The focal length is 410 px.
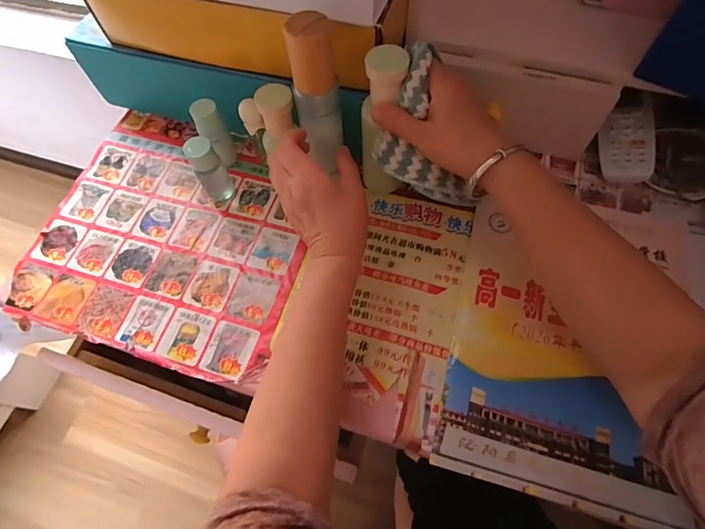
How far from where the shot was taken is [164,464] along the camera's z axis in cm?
104.1

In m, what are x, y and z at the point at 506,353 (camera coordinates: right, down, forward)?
(0.136, 0.079, 0.366)

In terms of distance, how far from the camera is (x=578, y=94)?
405mm

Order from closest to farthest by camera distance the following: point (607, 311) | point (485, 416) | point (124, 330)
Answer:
point (607, 311) < point (485, 416) < point (124, 330)

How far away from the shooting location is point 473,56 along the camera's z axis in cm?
43.1

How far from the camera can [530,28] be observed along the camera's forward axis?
0.478 meters

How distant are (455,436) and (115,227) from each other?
0.403 m

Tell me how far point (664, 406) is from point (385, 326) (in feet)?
0.691

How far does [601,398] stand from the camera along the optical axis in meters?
0.348

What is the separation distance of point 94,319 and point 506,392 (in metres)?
0.390

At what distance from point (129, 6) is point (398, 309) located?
1.306 ft

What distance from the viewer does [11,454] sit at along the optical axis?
3.388 ft

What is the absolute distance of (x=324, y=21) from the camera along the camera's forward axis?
0.308 metres

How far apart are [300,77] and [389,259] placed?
18.6 cm

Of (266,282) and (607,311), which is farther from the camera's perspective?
(266,282)

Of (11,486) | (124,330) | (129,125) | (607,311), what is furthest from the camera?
(11,486)

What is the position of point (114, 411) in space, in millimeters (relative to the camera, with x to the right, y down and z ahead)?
(-619, 381, 1072)

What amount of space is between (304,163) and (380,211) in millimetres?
128

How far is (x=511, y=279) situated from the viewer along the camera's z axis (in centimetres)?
39.8

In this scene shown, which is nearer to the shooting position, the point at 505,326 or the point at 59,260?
the point at 505,326

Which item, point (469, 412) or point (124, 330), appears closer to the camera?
point (469, 412)

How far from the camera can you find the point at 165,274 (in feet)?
1.382

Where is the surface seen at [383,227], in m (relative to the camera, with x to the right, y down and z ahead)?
(0.033, -0.039, 0.435)
